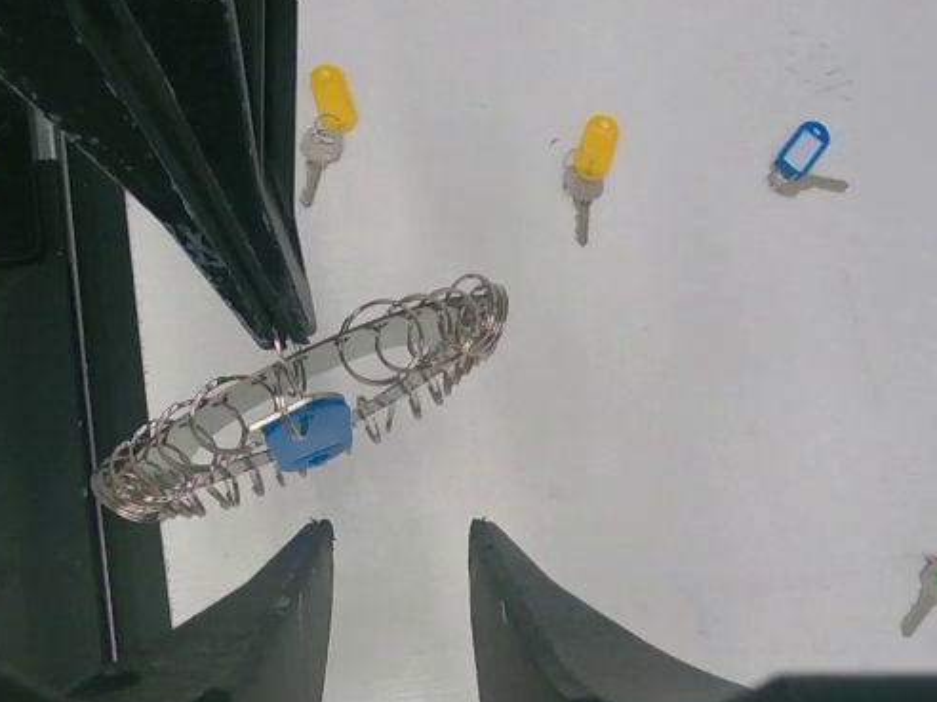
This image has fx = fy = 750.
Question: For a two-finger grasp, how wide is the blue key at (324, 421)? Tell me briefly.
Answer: Around 0.023 m, I'd say.

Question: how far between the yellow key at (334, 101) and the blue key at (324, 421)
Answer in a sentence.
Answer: I'd say 0.354 m.

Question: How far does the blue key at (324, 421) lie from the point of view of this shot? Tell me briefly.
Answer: Roughly 0.183 m.

